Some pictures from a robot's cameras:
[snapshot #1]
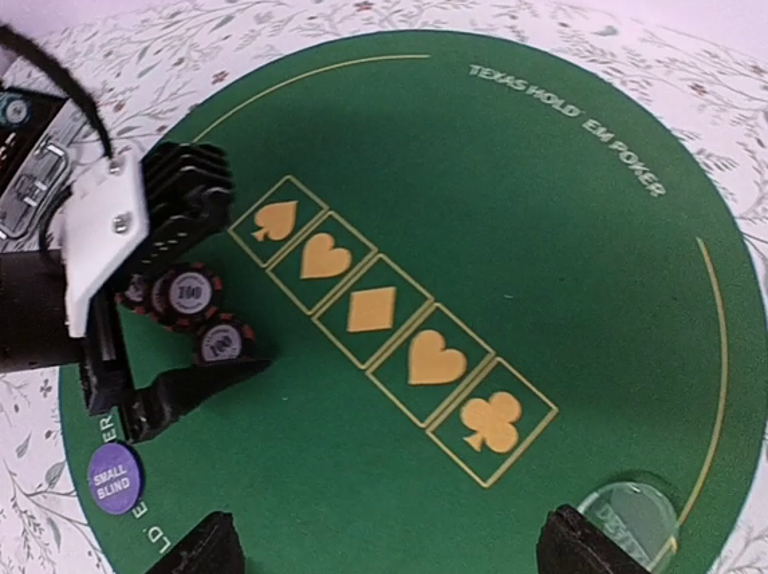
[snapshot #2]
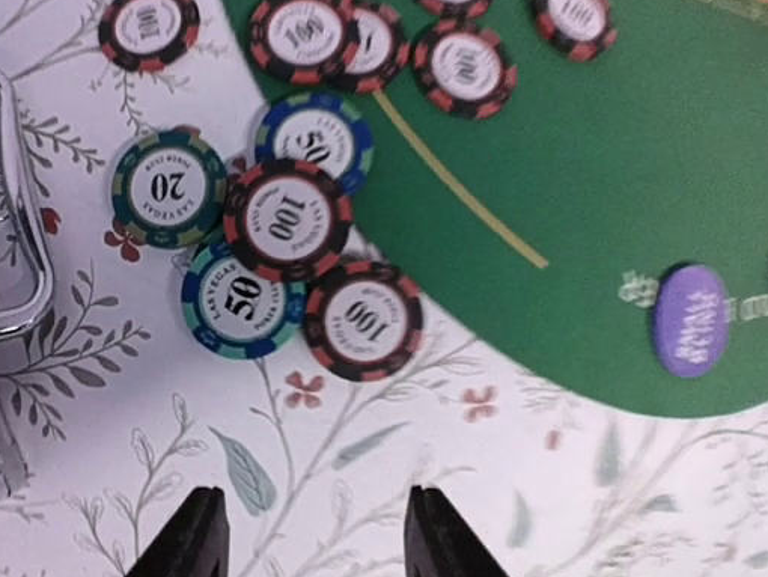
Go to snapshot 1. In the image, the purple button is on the left.
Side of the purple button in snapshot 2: right.
